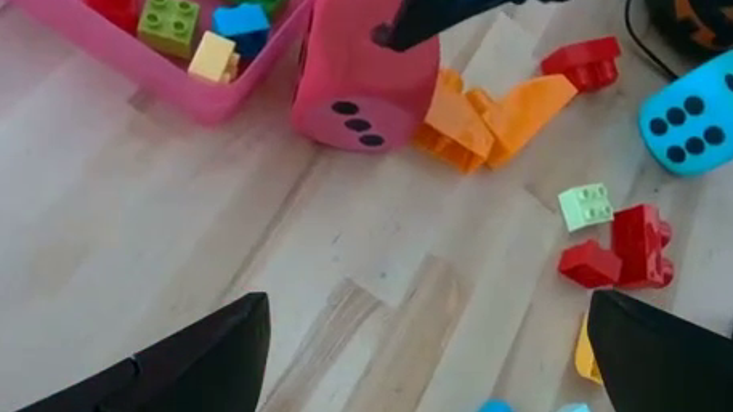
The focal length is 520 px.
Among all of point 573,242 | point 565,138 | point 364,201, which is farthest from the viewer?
point 565,138

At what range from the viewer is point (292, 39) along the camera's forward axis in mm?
374

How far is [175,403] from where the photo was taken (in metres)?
0.069

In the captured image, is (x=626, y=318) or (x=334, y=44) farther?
(x=334, y=44)

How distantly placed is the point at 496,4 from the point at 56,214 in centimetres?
26.8

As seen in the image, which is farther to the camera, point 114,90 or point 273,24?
point 273,24

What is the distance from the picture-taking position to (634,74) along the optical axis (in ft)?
1.606

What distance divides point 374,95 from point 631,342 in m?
0.236

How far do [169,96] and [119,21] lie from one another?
66 mm

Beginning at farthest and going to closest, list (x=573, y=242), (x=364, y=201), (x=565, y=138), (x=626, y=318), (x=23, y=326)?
(x=565, y=138) > (x=573, y=242) > (x=364, y=201) > (x=23, y=326) > (x=626, y=318)

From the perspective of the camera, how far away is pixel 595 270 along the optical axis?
371 mm

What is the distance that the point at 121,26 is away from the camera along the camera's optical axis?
0.340m

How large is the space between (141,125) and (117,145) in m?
0.019

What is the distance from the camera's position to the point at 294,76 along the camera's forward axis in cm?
37.8

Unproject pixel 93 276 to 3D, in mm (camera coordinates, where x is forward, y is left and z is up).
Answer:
(300, 156, -40)

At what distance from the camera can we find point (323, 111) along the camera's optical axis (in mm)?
323

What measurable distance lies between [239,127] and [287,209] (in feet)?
0.212

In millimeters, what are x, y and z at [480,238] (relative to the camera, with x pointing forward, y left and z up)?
(384, -85, -24)

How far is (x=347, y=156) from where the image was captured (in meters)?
0.371

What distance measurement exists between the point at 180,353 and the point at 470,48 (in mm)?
409

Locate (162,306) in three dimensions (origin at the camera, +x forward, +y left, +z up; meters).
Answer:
(0.305, 0.119, -0.059)

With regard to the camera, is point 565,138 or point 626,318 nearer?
point 626,318

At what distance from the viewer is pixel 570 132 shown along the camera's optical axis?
442mm
